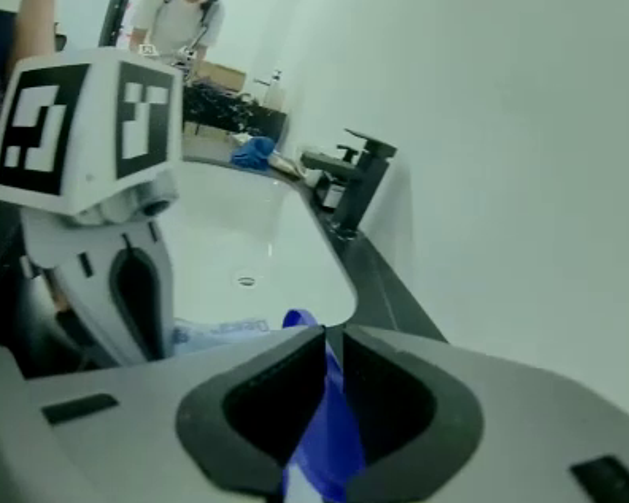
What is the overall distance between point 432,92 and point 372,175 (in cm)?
18.4

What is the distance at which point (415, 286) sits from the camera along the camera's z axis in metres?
0.356

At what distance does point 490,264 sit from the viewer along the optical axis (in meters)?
0.253

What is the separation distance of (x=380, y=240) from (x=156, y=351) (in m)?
0.381

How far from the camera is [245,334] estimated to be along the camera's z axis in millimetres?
183

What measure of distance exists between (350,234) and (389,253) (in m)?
0.085

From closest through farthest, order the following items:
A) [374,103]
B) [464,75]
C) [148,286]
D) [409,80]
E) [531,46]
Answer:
[148,286] < [531,46] < [464,75] < [409,80] < [374,103]

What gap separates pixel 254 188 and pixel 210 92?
2.387ft

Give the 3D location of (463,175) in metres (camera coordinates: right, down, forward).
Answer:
(0.207, -0.102, 0.286)

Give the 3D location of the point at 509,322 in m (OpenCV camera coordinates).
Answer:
(0.220, 0.091, 0.226)

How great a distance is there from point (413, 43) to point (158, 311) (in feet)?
1.949

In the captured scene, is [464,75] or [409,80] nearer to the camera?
[464,75]

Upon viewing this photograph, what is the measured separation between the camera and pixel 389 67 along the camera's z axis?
0.420 meters

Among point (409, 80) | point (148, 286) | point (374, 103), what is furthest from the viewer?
point (374, 103)

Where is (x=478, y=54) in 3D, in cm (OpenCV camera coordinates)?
(25.0, -29.3, 24.0)

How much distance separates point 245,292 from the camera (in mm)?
454

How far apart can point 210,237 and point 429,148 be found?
19.30 inches

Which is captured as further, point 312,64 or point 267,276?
point 312,64

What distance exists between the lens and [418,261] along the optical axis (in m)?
0.353

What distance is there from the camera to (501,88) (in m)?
0.221

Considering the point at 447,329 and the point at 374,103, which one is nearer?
the point at 447,329

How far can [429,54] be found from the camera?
0.324 metres

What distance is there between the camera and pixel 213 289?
1.446 ft
